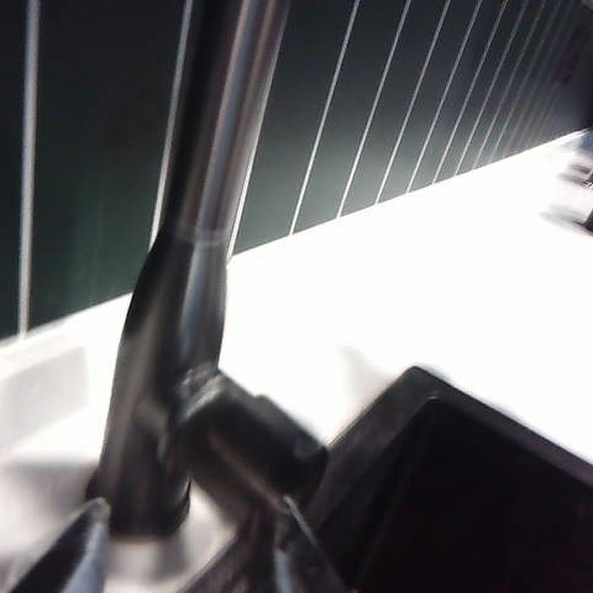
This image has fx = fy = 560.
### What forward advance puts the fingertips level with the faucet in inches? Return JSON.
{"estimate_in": 3.6}

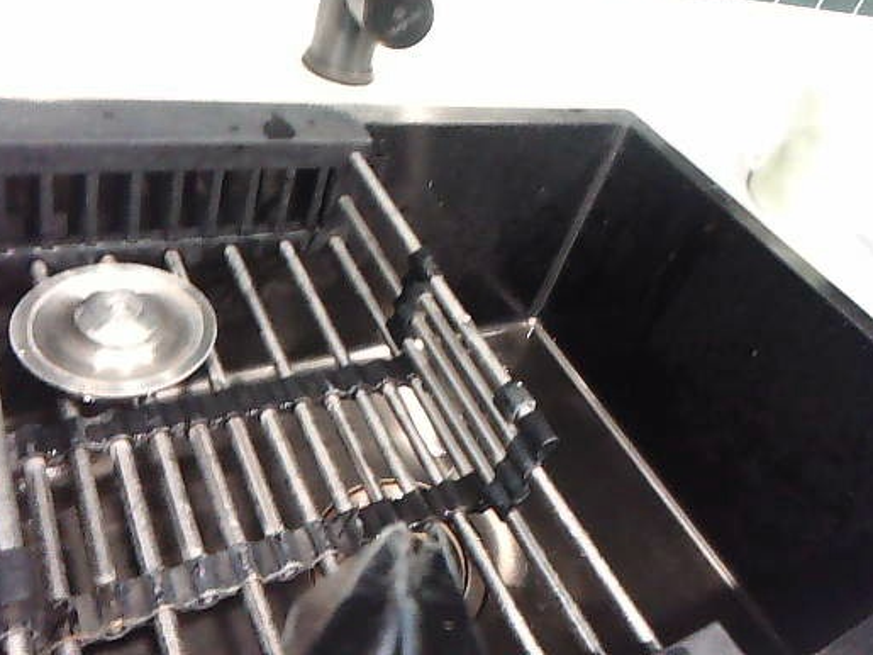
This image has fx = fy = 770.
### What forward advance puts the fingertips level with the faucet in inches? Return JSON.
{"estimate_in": 14.3}

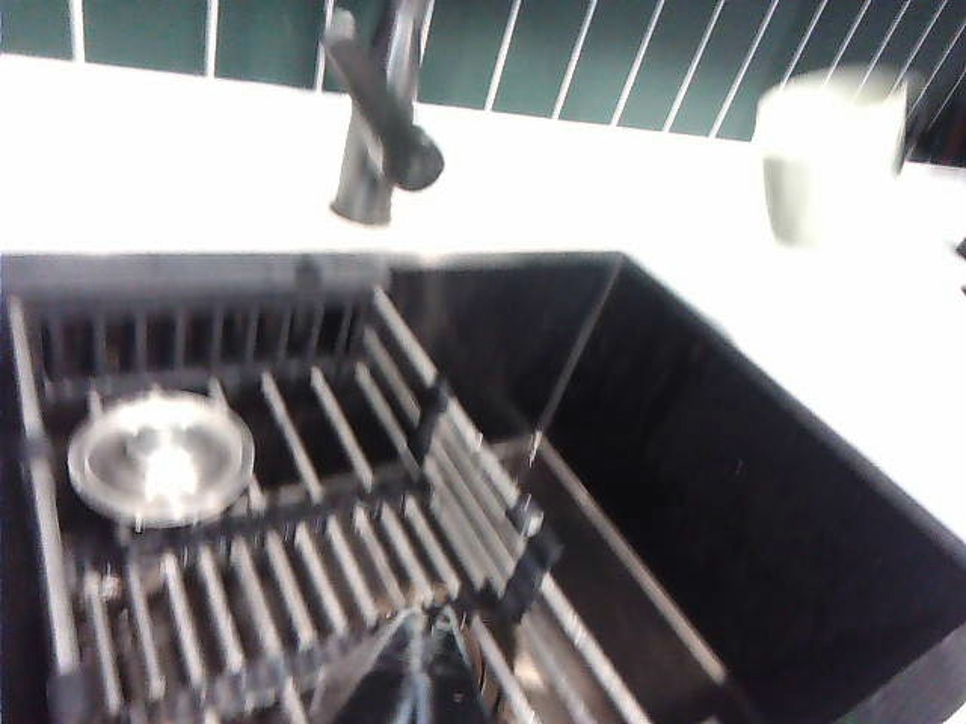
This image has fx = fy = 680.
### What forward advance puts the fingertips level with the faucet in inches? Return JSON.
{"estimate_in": 13.9}

